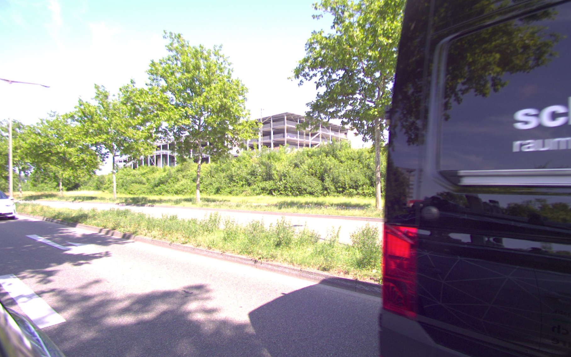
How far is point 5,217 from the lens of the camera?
16447 mm

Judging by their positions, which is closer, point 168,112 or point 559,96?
point 559,96

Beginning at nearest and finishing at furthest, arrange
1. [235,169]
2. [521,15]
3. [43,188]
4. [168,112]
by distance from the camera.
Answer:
[521,15], [168,112], [235,169], [43,188]

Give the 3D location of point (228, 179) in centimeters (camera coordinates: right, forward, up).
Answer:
(-790, 4355, -10)

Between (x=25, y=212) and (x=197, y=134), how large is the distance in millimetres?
11599

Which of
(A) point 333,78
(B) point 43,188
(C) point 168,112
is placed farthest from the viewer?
(B) point 43,188

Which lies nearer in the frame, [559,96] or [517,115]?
[559,96]

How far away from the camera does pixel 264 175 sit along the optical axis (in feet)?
127

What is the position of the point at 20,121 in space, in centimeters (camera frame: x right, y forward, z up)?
(-4477, 5348, 939)

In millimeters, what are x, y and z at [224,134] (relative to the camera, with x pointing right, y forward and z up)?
(-4647, 23807, 3244)

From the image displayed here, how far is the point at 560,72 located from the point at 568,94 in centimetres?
10

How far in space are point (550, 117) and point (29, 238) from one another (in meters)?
12.6

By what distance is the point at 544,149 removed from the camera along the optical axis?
1149 mm

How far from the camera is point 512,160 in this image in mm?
1198

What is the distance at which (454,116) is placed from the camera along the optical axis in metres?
1.37

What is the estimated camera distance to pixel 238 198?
3544 centimetres

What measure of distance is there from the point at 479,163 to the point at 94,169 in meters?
52.3

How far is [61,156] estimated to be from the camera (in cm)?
4130

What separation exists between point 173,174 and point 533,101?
5736 cm

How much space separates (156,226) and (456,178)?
933 cm

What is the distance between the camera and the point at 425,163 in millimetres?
1449

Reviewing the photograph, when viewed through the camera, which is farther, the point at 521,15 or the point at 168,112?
the point at 168,112

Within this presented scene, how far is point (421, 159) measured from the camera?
147cm
